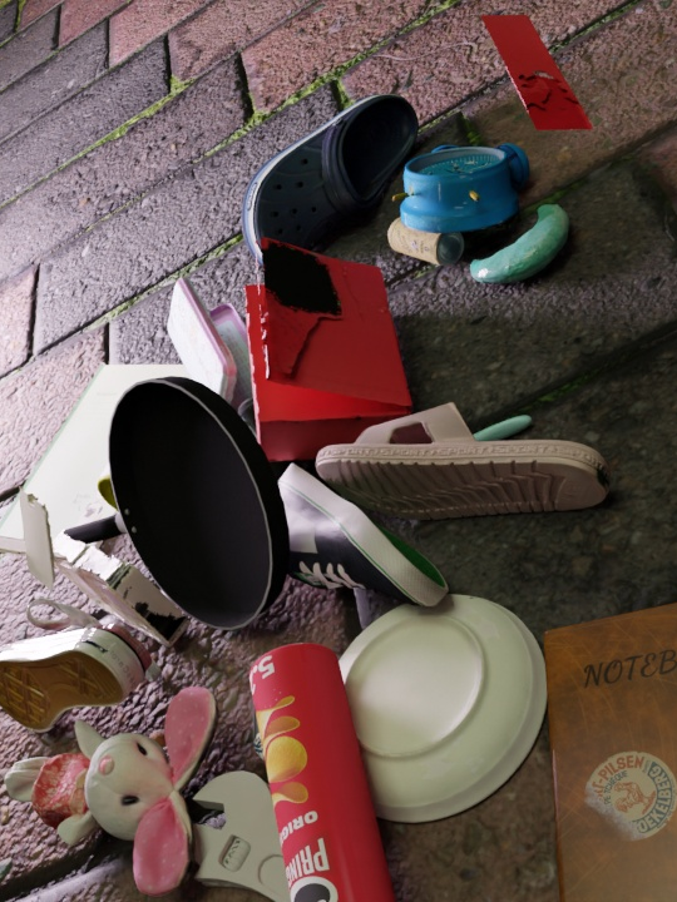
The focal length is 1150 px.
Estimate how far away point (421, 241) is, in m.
1.154
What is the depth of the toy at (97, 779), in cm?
91.5
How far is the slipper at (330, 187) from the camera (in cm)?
128.1
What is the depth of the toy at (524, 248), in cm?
108.7
